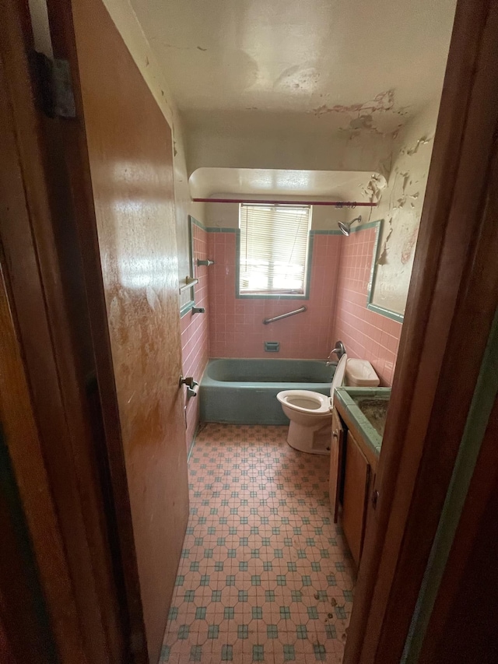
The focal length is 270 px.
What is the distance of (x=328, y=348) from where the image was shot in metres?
3.30

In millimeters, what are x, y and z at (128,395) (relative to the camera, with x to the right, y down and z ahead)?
(-338, 177, 752)

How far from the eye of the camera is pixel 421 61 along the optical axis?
124 cm

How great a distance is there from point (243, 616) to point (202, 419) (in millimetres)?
1504

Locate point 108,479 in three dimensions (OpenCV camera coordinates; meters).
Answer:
(-0.39, 0.41, 0.75)

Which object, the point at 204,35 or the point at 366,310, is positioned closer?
the point at 204,35

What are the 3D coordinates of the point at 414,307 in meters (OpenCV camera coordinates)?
(0.34, -0.05, 0.55)

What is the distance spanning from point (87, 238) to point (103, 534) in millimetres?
762

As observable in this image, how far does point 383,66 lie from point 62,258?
1.67 metres

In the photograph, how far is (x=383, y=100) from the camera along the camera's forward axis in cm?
153

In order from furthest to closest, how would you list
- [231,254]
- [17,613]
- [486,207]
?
1. [231,254]
2. [17,613]
3. [486,207]

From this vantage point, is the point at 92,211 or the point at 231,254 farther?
the point at 231,254

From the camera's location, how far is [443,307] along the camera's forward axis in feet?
1.55

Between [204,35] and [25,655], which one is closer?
[25,655]

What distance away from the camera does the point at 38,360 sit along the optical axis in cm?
51

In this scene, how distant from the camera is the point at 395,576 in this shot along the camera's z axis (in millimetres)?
599

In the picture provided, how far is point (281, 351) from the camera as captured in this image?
3.30 meters

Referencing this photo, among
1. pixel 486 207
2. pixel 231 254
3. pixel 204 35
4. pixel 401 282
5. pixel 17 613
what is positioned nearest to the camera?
pixel 486 207

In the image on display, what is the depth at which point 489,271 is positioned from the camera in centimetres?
42

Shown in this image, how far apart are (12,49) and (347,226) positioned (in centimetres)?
255

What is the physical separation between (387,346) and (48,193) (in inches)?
78.1

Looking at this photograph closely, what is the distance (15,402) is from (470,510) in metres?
0.84

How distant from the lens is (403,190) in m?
1.76
